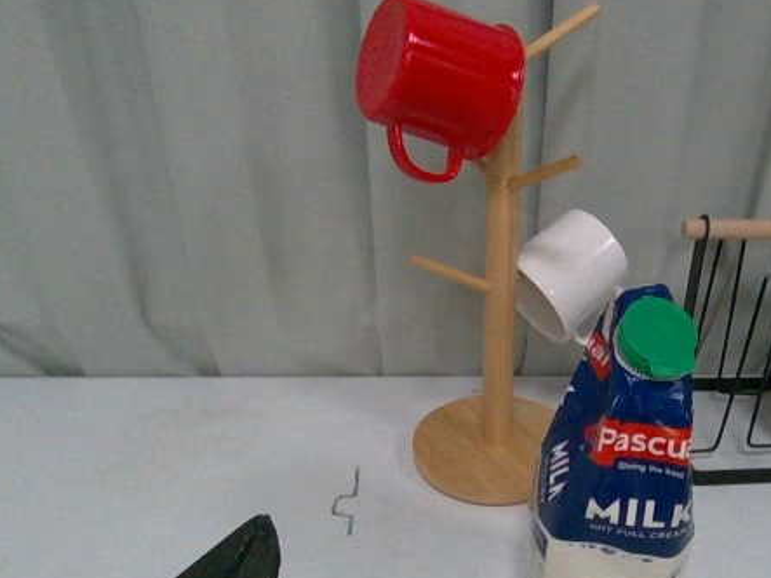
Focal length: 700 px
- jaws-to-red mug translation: Left by 31 mm; up by 29 mm; forward by 298 mm.
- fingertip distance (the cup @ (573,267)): 372 mm.
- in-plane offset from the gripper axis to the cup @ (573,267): Right by 50 mm; down by 97 mm.
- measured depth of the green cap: 262 mm.
